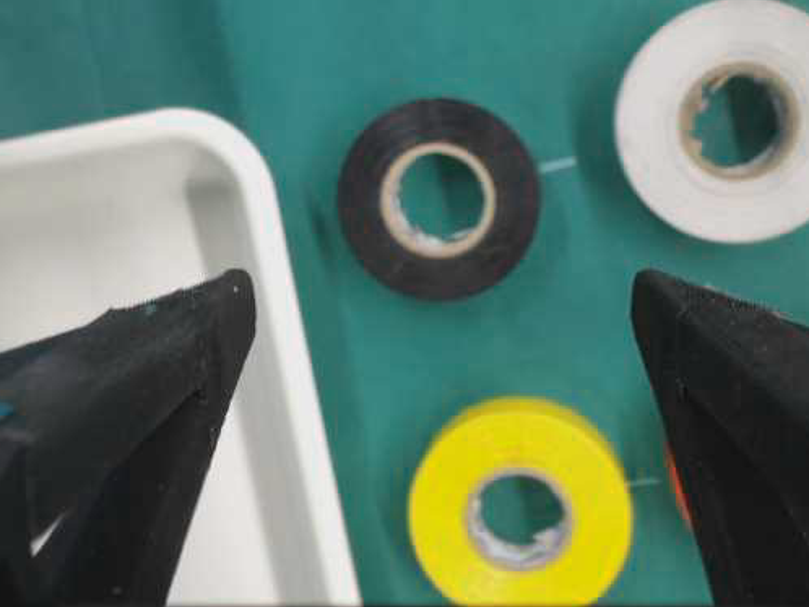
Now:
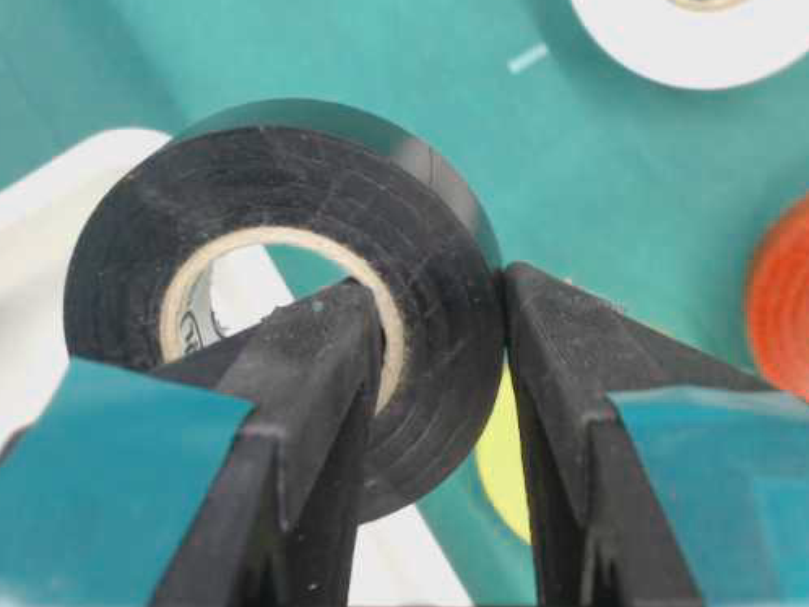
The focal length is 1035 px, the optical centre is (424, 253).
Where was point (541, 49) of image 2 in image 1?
[571, 159]
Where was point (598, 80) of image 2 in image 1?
[608, 201]
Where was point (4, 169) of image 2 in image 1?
[47, 104]
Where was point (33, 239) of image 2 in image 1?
[58, 176]
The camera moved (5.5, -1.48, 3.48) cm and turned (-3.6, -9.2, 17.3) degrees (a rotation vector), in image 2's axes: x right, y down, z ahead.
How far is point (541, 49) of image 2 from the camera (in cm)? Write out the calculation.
Match in image 1: (571, 159)
Lens distortion: small
With the camera's turn undone = (571, 159) rotated by (3.6, 9.2, -17.3) degrees = (699, 22)
Parallax in x = 699 − 541 = 158 px
Pixels from centre = 699 − 424 = 275 px
Depth = (focal length × move right − pixels from centre × move ahead) ÷ parallax = (1035 × 5.5 − 275 × 3.48) ÷ 158 = (5692.5 − 957) ÷ 158 = 4735.5 ÷ 158 = 30.0 cm
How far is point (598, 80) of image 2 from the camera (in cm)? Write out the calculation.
Match in image 1: (608, 201)
Lens distortion: small
With the camera's turn undone = (608, 201) rotated by (3.6, 9.2, -17.3) degrees = (750, 52)
Parallax in x = 750 − 598 = 152 px
Pixels from centre = 750 − 424 = 326 px
Depth = (focal length × move right − pixels from centre × move ahead) ÷ parallax = (1035 × 5.5 − 326 × 3.48) ÷ 152 = (5692.5 − 1134.48) ÷ 152 = 4558.02 ÷ 152 = 30.0 cm
